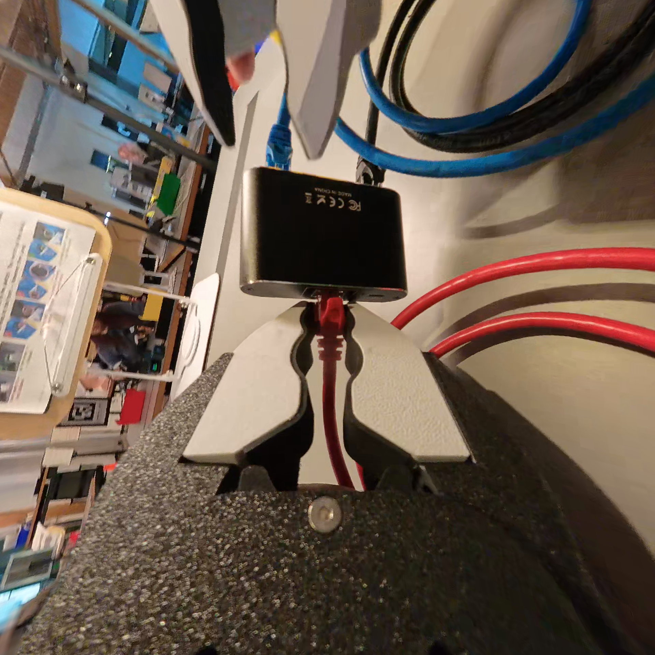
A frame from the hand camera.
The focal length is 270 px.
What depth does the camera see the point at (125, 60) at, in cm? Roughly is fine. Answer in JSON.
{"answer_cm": 481}
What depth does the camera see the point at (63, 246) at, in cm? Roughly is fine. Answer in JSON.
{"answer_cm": 41}
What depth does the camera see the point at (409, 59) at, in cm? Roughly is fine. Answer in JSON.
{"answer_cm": 20}
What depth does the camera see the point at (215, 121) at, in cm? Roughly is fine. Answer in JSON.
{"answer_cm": 13}
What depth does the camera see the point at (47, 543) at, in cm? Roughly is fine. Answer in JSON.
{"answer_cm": 303}
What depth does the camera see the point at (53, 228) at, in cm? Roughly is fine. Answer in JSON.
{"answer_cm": 41}
